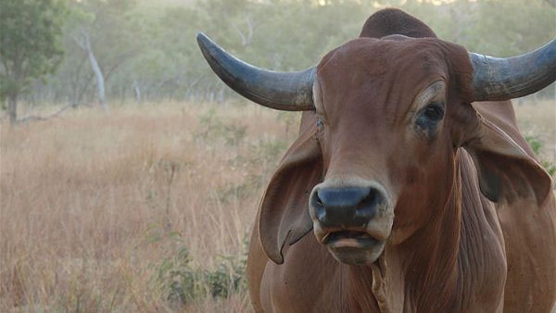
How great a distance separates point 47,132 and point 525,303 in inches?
887

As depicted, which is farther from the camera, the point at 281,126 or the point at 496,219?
the point at 281,126

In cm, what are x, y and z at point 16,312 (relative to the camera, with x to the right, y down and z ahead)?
(-171, 102, 1084)

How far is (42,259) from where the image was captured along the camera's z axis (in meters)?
12.1

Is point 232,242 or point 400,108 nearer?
point 400,108

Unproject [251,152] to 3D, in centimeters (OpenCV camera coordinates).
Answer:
(-37, -6, 2298)

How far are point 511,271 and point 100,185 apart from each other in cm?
1213

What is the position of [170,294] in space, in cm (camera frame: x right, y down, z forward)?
(-72, 93, 1119)

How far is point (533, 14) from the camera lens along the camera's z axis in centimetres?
7300

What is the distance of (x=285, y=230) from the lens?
6.45 metres

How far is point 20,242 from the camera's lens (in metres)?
12.7

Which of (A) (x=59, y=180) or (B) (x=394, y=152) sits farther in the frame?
(A) (x=59, y=180)

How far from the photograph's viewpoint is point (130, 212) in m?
15.7

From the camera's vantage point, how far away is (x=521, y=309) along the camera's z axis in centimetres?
749

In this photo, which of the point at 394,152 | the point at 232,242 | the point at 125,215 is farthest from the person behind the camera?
the point at 125,215

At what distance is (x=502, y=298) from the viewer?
660 centimetres

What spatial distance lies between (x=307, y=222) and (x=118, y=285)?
4866mm

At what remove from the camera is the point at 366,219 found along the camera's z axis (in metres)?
4.79

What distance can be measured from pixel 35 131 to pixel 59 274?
19189mm

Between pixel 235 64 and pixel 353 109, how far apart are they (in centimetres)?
107

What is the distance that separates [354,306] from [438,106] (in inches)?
44.5

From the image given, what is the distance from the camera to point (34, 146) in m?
23.6

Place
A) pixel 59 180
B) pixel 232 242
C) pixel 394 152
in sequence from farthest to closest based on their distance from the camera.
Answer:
pixel 59 180 > pixel 232 242 > pixel 394 152
